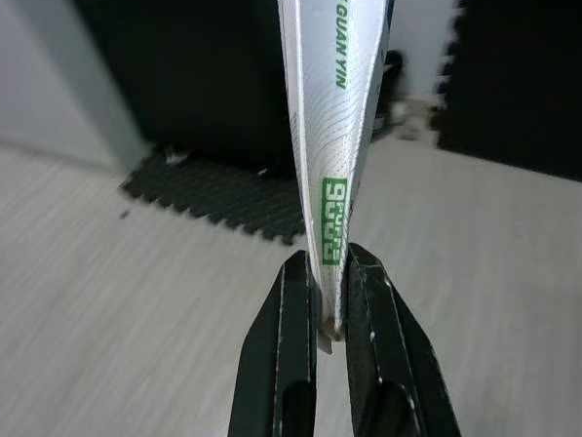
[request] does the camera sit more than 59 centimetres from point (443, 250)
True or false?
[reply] true
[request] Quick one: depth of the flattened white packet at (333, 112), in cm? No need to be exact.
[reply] Close to 9 centimetres.
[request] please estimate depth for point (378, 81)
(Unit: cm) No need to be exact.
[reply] It's about 9 centimetres away.
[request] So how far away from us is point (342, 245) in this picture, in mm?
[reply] It's about 91 millimetres away.
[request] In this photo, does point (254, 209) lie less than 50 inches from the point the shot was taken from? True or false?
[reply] true
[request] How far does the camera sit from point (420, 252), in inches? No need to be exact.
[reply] Point (420, 252) sits about 35 inches away.
